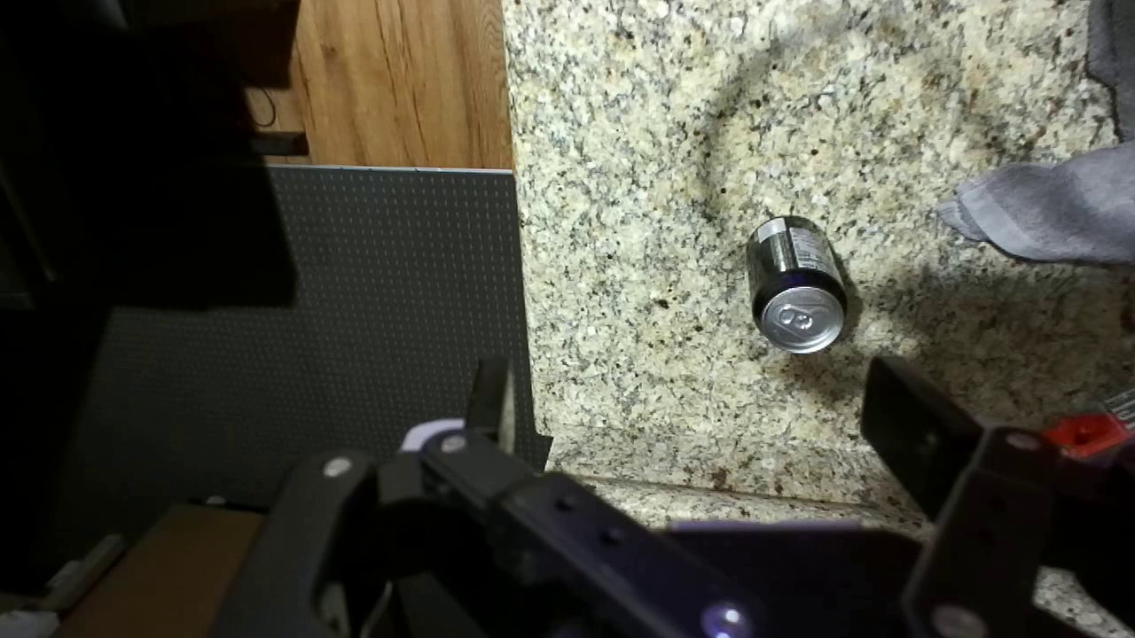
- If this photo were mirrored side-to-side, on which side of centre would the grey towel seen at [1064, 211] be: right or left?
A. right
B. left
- B
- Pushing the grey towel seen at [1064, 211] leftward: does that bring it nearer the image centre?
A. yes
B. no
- A
